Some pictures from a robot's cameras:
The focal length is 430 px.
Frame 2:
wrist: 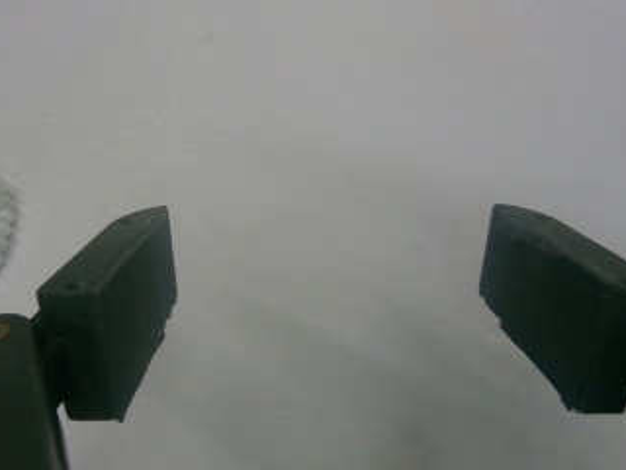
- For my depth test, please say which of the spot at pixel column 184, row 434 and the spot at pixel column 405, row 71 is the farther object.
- the spot at pixel column 405, row 71
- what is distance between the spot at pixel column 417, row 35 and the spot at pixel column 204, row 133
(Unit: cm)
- about 11.7 centimetres
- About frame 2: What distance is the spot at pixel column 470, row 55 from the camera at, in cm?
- about 20.2 centimetres
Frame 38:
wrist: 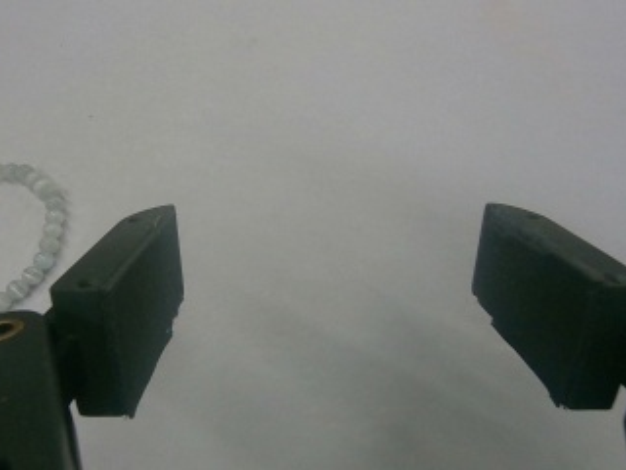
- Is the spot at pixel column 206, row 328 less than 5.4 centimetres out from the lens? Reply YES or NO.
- NO
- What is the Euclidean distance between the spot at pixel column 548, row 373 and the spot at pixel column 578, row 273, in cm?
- about 2.0 centimetres
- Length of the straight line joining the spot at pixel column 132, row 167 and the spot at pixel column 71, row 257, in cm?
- about 4.3 centimetres
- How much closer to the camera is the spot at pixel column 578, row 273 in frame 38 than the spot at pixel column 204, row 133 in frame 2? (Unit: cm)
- 10.1 centimetres
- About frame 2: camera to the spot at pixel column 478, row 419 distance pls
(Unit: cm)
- about 11.7 centimetres
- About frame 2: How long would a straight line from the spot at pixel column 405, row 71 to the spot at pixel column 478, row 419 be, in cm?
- about 14.8 centimetres
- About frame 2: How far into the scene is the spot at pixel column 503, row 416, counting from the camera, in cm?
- about 11.8 centimetres
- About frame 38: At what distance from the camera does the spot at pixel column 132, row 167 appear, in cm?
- about 16.6 centimetres
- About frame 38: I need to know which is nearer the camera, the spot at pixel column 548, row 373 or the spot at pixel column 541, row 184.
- the spot at pixel column 548, row 373
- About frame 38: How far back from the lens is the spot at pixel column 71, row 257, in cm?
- about 14.3 centimetres
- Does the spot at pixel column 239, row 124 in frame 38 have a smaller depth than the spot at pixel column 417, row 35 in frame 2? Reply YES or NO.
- YES
